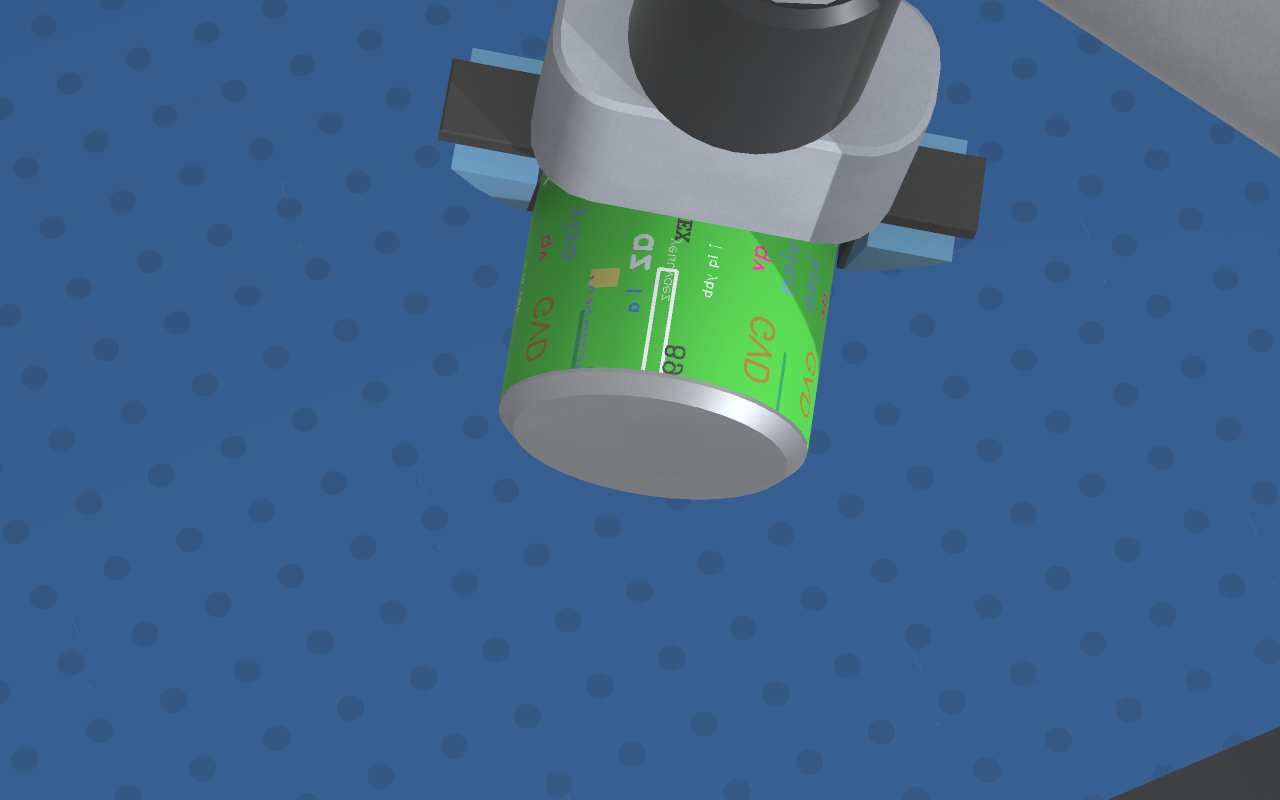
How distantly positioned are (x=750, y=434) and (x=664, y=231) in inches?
2.02

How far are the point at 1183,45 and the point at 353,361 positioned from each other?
1408mm

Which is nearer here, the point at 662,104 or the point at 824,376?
the point at 662,104

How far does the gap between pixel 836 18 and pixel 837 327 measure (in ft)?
4.198

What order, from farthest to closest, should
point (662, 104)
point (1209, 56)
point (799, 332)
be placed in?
point (799, 332), point (662, 104), point (1209, 56)

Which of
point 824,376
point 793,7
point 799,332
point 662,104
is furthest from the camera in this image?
point 824,376

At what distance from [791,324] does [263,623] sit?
1.091 meters

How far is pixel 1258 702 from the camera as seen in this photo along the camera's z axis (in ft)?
6.690

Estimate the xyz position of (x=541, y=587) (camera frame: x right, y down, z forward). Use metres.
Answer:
(-0.048, 0.091, 2.061)

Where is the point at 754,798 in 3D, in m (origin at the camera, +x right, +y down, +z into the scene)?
(0.055, 0.190, 2.013)

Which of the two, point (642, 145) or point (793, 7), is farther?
point (642, 145)

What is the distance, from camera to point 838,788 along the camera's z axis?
2.016 m

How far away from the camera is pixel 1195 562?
2.072 metres

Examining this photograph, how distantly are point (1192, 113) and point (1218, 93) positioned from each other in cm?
147.4

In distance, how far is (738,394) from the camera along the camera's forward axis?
97.4 centimetres

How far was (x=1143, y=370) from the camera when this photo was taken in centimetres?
211.9

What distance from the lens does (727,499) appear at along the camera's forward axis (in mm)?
2084

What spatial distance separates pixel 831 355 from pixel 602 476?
3.611 ft

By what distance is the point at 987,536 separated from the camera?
6.813 ft

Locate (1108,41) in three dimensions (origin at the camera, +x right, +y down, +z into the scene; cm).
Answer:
(8.3, -6.3, 74.8)

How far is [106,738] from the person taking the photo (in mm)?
2023

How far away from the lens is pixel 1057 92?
7.185 ft
